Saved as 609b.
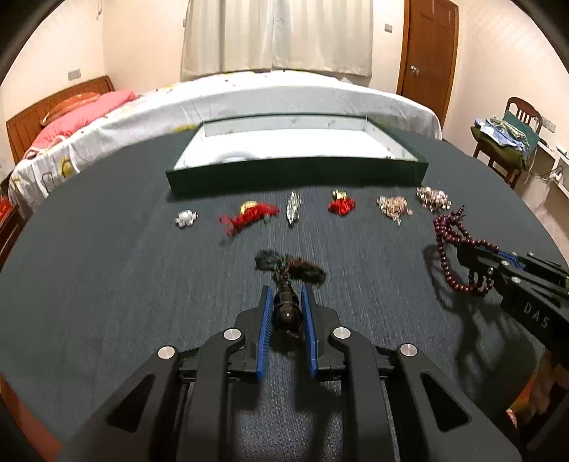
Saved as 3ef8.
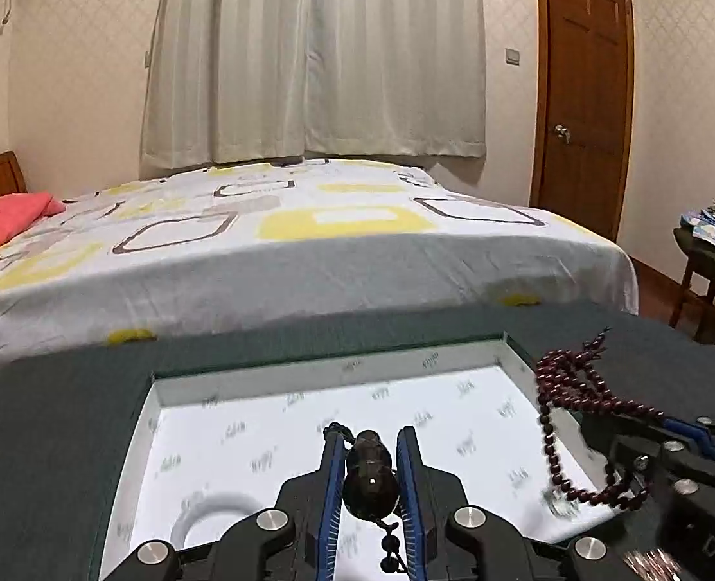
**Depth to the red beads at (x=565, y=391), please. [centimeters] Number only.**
14.4

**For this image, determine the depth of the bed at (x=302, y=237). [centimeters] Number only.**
52.2

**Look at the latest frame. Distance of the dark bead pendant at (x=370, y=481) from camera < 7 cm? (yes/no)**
No.

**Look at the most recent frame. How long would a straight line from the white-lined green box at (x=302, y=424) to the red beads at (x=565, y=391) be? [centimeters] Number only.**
20.8

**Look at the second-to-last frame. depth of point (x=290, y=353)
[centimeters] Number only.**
11.6

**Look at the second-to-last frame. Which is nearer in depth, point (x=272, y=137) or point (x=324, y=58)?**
point (x=272, y=137)

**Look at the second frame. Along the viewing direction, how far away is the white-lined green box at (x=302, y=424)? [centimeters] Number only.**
29.3

